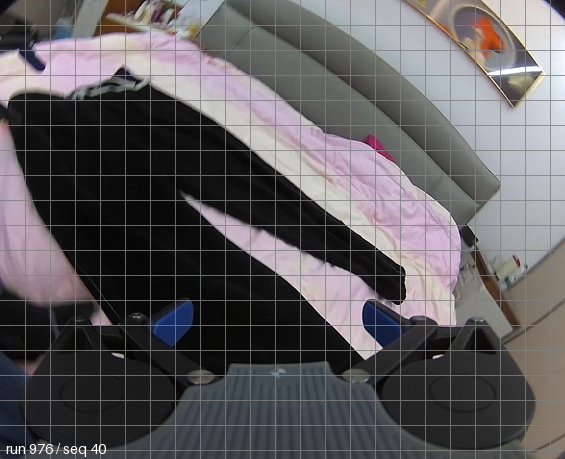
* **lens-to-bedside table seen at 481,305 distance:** 963 mm
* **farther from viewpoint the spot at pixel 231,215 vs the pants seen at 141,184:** the spot at pixel 231,215
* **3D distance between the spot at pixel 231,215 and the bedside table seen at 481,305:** 1220 mm
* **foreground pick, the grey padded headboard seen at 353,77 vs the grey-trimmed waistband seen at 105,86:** the grey-trimmed waistband
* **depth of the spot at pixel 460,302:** 1027 mm
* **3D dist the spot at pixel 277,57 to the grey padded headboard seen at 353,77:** 369 mm
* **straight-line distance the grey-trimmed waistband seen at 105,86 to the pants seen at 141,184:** 363 mm
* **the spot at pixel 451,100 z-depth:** 979 mm
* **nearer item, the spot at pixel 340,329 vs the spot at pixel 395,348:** the spot at pixel 395,348
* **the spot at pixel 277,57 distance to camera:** 1045 mm
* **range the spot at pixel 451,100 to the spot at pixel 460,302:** 997 mm
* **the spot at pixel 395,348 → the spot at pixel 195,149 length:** 534 mm
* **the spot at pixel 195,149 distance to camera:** 509 mm
